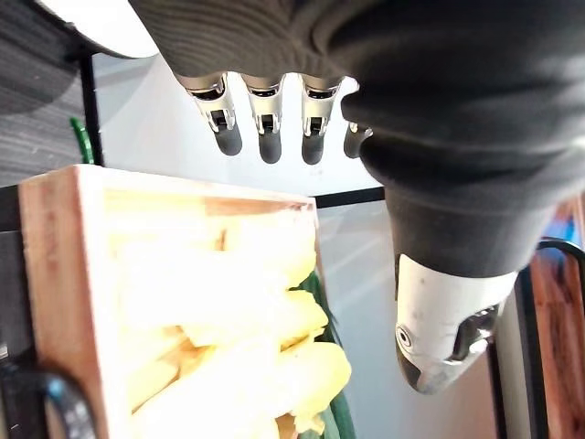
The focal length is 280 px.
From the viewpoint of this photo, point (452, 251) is 7 centimeters away.
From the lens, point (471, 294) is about 7 centimeters away.
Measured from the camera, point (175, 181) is 13 centimeters away.
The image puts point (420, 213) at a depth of 7 centimeters.
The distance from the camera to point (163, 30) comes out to 7 centimeters.
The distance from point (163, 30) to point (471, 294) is 10 centimeters.
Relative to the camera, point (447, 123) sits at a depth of 5 centimeters.
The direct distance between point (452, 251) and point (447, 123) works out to 3 centimeters.
